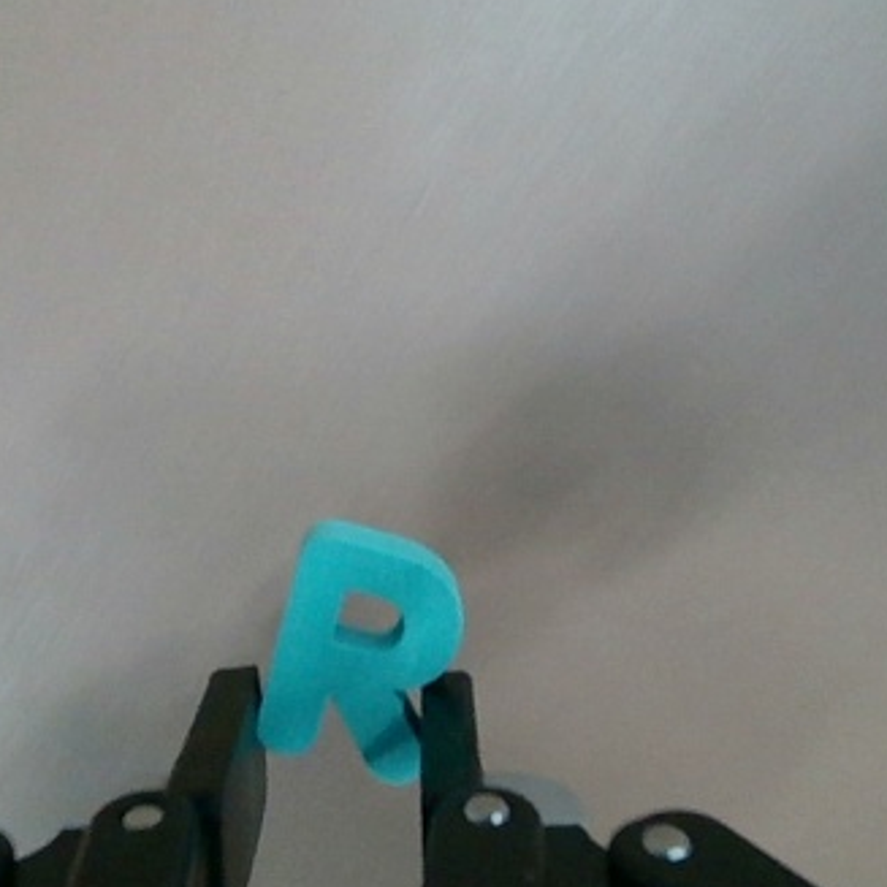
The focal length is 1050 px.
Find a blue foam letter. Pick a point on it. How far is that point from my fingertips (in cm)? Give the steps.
Where the fingertips would meet: pixel (340, 722), depth ≈ 16.4 cm
Blue foam letter: pixel (329, 660), depth ≈ 14.7 cm
Ahead = object depth - fingertip depth = 14.7 - 16.4 = -1.7 cm
Right of the fingertips ≈ 0.0 cm
Down from the fingertips ≈ -1.5 cm
Total distance = sqrt(ahead^2 + right^2 + down^2) = sqrt((-1.7)^2 + 0.0^2 + (-1.5)^2) = 2.3 cm
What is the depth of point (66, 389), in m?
0.21
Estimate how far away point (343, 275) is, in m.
0.21
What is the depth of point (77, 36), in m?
0.21
